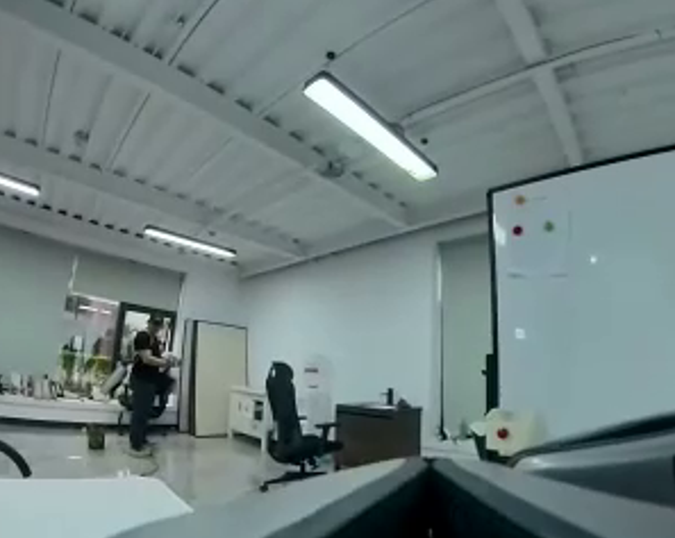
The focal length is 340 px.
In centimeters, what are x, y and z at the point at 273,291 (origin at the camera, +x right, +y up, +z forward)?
(-88.7, -30.9, 489.2)

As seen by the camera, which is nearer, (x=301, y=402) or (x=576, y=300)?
(x=576, y=300)

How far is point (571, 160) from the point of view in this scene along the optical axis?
77.75 inches

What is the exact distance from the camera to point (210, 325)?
478.8 centimetres

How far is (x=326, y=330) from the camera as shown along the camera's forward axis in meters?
4.05

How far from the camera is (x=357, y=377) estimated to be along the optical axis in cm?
357.3

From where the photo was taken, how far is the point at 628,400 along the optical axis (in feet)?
1.79

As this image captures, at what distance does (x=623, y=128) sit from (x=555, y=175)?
68.85 inches

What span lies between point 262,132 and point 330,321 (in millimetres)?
2326

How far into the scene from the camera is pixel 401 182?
2.97m

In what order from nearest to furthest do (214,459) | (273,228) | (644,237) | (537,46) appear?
(644,237)
(537,46)
(214,459)
(273,228)

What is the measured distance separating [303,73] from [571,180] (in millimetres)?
1690

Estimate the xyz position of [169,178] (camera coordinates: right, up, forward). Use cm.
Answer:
(-162.2, 86.8, 329.5)

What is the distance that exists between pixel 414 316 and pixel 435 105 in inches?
81.52

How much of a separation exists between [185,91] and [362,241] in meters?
2.35

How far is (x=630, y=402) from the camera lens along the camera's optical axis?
0.54m

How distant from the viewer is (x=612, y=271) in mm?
647

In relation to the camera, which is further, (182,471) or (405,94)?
(182,471)

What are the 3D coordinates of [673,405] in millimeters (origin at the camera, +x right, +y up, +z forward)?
(696, -286, 465)

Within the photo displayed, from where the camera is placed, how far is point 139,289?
4.86 meters

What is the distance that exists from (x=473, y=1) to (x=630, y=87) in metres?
1.11

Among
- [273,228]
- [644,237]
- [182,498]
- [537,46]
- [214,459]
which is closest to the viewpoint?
[644,237]

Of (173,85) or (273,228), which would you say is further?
(273,228)
